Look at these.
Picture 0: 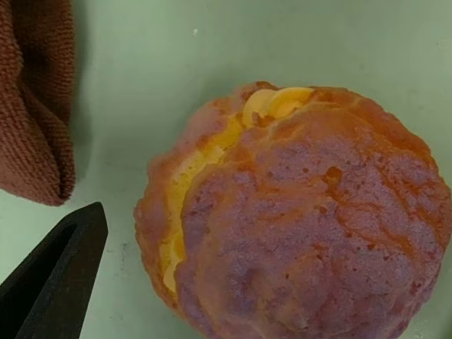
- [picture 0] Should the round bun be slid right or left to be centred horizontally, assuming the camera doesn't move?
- Left.
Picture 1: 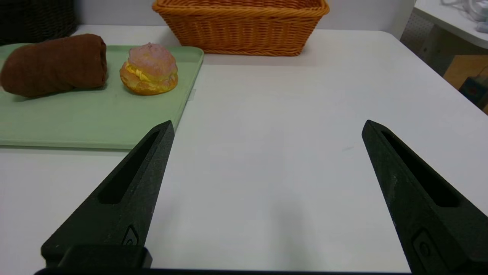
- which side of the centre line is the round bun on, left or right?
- Left.
